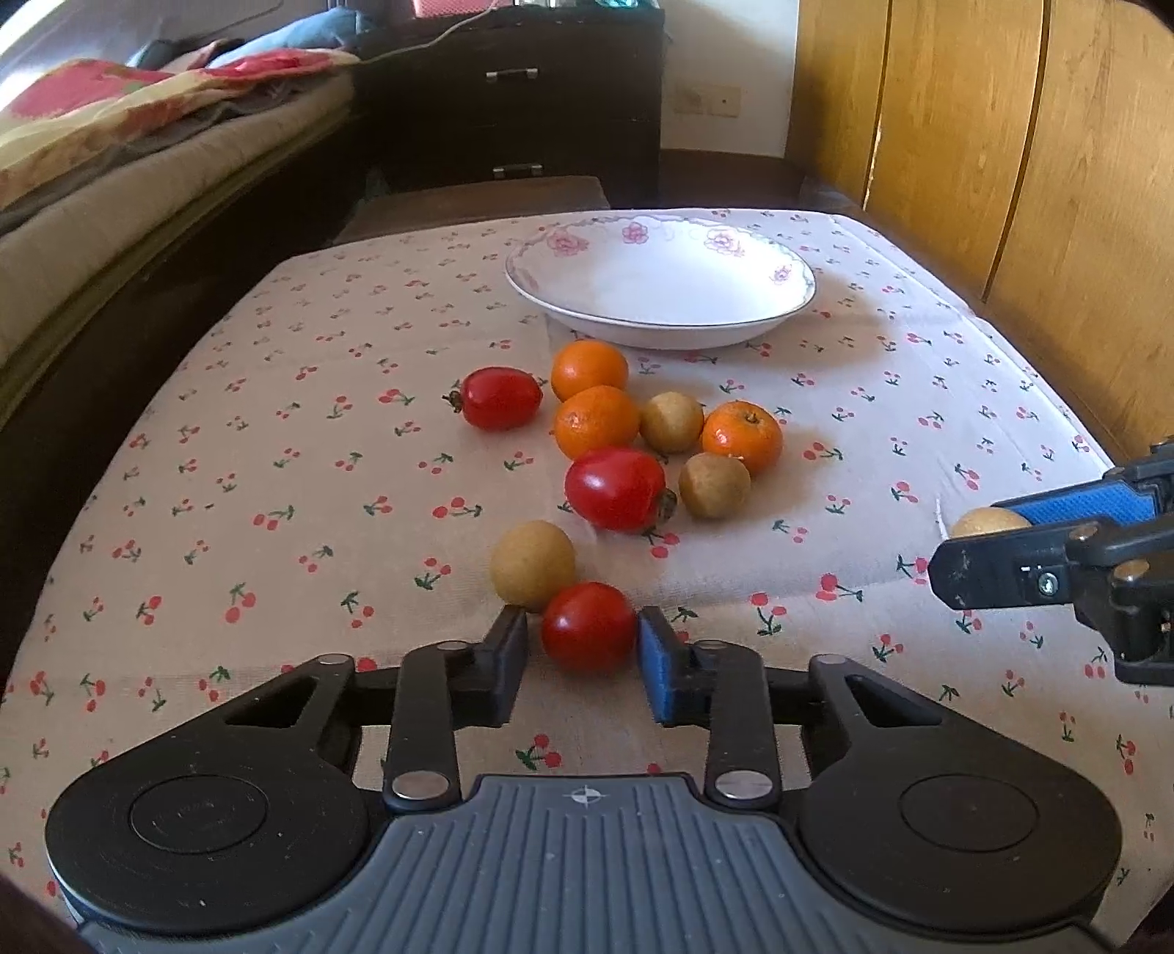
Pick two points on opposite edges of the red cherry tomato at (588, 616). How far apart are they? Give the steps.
Physical size ~ 2.6 cm
Edges: (588, 582), (588, 674)
Apparent size = 674 - 582 = 92 px
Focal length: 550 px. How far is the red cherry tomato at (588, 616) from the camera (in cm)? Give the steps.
Depth = focal length * physical size / apparent size = 550 * 2.6 / 92 = 15.5 cm
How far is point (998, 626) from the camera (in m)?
0.160
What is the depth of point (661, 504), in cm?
19.1
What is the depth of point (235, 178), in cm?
41.7
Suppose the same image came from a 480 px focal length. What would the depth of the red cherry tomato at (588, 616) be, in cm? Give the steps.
Depth = focal length * physical size / apparent size = 480 * 2.6 / 92 = 13.6 cm
